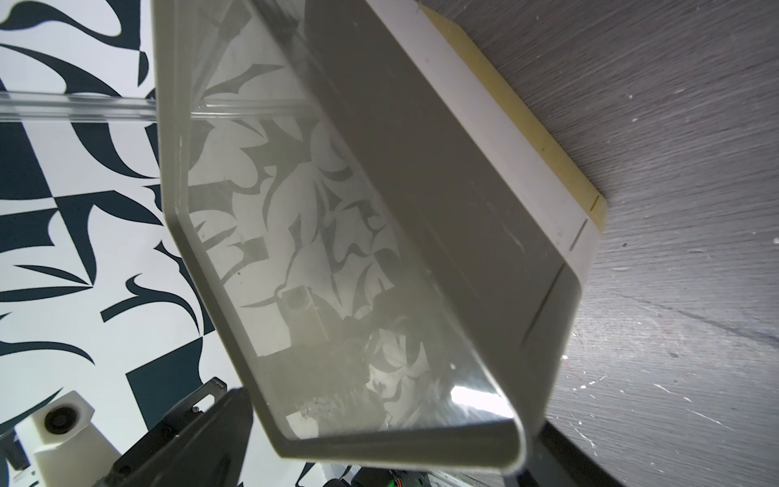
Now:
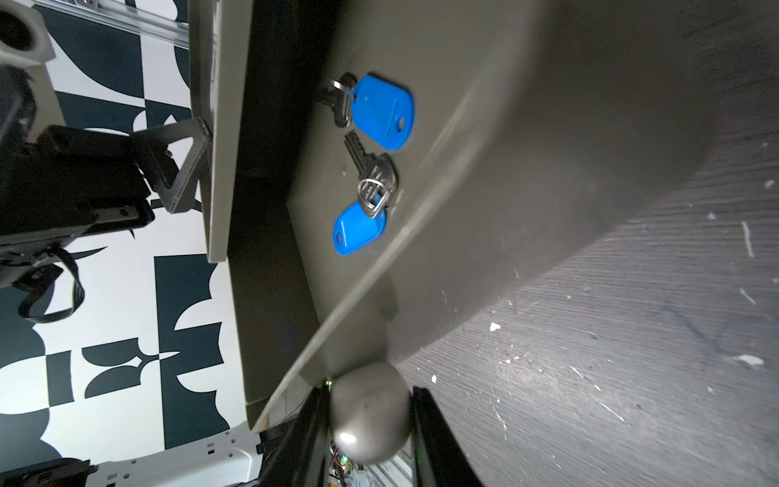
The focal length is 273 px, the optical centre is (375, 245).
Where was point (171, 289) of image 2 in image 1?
[158, 401]
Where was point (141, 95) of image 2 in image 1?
[48, 194]
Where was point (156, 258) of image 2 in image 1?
[128, 375]
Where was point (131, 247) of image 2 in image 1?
[94, 373]
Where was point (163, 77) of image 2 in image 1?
[70, 163]
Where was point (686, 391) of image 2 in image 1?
out of view
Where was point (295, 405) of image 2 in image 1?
moved
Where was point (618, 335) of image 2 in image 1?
[701, 351]
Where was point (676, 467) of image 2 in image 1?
out of view
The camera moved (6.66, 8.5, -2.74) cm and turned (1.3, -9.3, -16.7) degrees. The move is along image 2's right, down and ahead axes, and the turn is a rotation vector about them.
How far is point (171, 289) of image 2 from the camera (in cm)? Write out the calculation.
Same point in image 1: (158, 401)
Lens distortion: small, but non-square pixels can throw off triangulation
Depth: about 64.0 cm
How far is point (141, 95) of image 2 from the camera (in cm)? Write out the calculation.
Same point in image 1: (48, 194)
Lens distortion: small, but non-square pixels can throw off triangulation
Depth: about 61.5 cm
